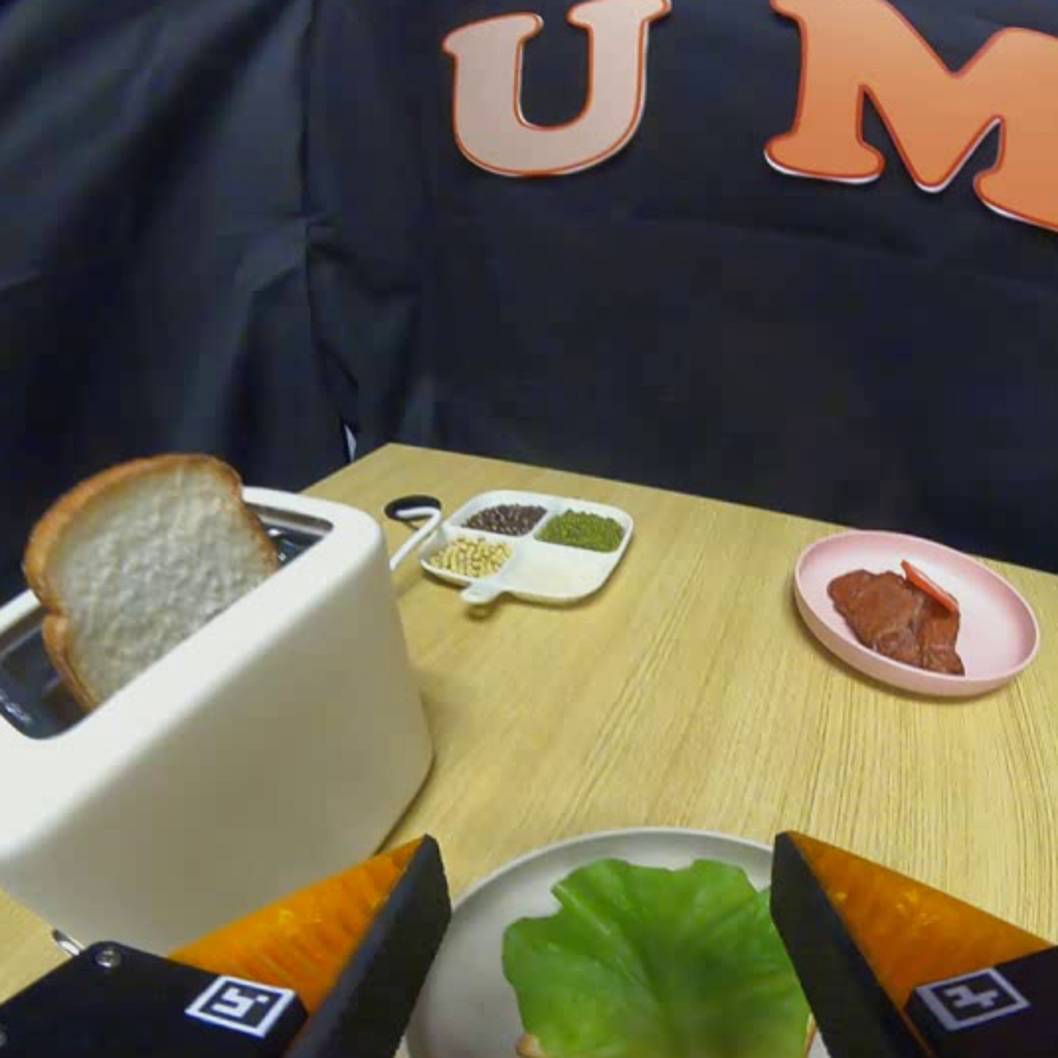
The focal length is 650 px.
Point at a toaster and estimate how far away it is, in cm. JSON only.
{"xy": [161, 809], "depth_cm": 14.2}
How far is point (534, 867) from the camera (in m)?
0.253
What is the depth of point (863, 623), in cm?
45.6
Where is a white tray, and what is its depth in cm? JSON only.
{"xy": [556, 572], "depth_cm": 50.5}
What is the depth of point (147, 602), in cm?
16.7
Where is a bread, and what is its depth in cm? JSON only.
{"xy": [151, 546], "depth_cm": 16.8}
